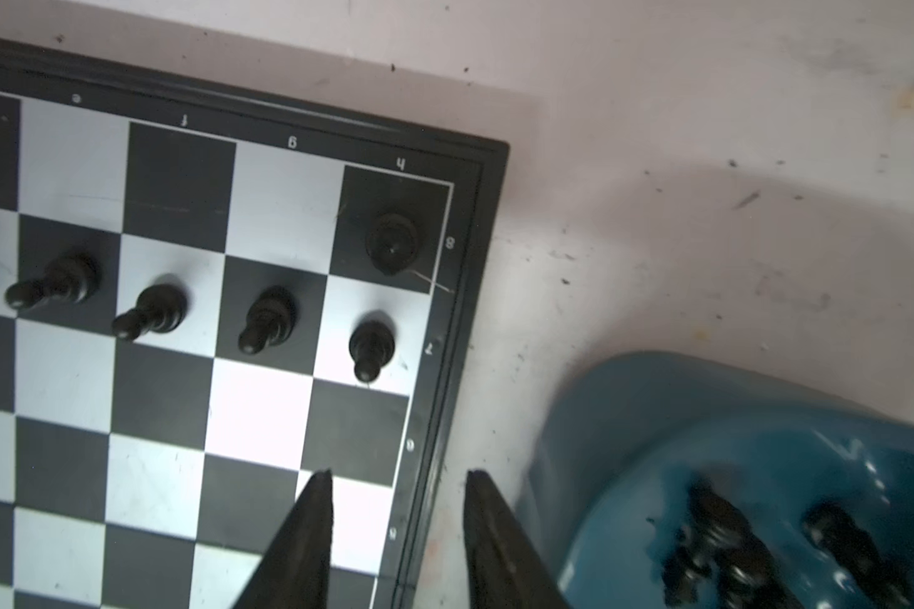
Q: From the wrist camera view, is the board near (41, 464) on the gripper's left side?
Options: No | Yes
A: Yes
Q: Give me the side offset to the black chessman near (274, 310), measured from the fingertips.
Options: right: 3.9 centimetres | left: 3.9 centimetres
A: left: 3.9 centimetres
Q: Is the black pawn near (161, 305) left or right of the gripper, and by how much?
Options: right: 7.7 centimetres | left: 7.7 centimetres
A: left: 7.7 centimetres
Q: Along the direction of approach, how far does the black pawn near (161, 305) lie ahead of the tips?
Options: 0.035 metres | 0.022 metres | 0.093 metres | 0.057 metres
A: 0.057 metres
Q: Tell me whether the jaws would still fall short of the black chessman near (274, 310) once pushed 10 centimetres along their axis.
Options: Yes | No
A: No
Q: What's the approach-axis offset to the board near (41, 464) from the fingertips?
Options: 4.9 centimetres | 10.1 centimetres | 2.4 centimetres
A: 4.9 centimetres
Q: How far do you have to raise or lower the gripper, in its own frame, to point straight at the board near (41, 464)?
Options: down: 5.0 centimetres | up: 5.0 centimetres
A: down: 5.0 centimetres
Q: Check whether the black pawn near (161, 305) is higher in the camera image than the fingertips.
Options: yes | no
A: yes
